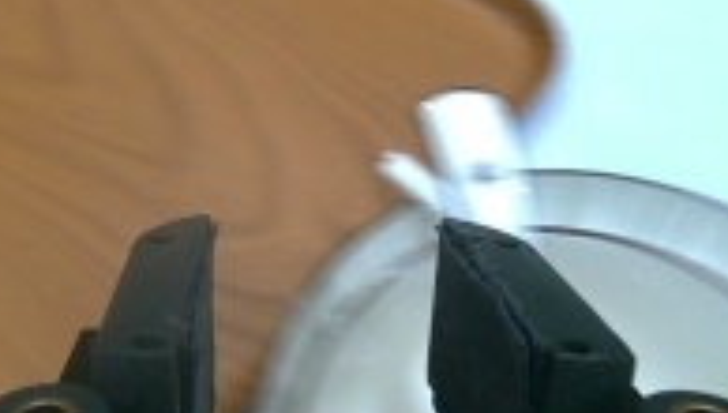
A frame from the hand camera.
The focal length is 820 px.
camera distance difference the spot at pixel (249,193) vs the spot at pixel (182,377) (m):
0.19
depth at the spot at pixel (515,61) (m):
0.31
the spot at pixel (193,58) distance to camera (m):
0.29
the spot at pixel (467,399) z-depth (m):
0.09
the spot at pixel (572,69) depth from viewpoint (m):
0.31
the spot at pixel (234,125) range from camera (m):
0.27
